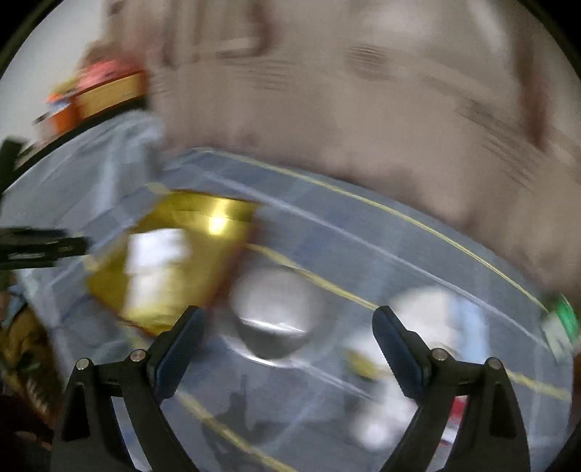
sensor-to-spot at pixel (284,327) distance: 20.2 centimeters
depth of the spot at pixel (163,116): 49.7 centimeters
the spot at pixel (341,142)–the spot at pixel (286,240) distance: 24.3 centimeters
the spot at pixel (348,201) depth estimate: 42.2 centimeters
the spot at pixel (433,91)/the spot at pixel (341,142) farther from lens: The spot at pixel (341,142)
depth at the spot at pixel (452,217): 37.0 centimeters
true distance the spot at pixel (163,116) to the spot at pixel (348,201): 57.5 centimeters
